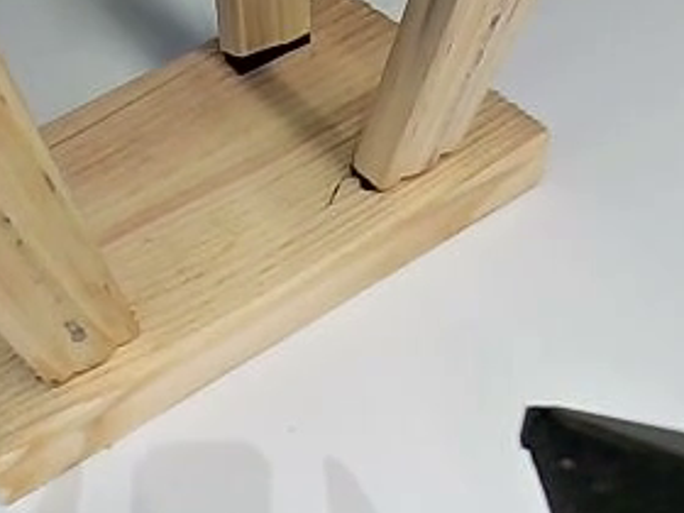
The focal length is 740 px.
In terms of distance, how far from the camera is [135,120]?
29.8 cm

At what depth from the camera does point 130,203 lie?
27.0 centimetres

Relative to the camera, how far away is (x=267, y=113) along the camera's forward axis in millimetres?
296

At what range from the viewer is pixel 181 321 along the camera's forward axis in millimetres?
237

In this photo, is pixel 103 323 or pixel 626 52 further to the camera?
pixel 626 52

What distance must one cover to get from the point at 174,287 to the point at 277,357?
0.04m

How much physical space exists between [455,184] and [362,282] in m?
0.04

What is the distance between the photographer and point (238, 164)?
279 millimetres

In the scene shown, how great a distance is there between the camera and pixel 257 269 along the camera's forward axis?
0.817 ft

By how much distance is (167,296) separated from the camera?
243 millimetres

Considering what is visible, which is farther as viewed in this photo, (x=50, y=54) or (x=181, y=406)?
(x=50, y=54)

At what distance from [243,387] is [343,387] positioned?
34 millimetres

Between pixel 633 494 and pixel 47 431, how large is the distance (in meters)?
0.18

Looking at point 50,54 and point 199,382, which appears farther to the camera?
point 50,54

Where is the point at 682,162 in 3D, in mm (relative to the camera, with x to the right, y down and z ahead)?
(125, -33, 310)

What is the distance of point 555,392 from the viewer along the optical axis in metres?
0.25

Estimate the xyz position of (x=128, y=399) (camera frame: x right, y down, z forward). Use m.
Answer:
(-0.068, 0.045, 0.227)

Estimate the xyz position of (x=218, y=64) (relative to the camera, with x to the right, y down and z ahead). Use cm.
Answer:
(-5.1, -7.7, 31.6)

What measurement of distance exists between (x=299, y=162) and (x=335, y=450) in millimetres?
107

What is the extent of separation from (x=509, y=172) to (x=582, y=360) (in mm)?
73

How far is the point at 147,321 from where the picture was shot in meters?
0.24
